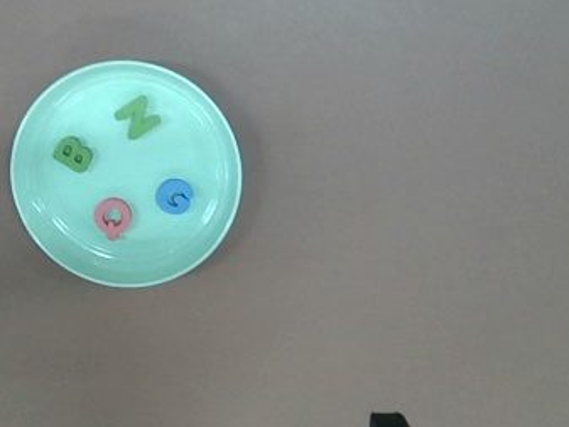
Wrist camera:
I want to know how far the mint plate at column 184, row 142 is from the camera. Roughly 0.565 m.
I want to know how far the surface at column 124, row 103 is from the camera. Roughly 0.552 m.
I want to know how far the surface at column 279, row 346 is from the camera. Roughly 0.625 m.
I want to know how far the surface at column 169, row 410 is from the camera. Roughly 0.632 m.
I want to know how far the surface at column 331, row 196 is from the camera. Roughly 0.593 m.
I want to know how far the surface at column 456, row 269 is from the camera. Roughly 0.620 m.
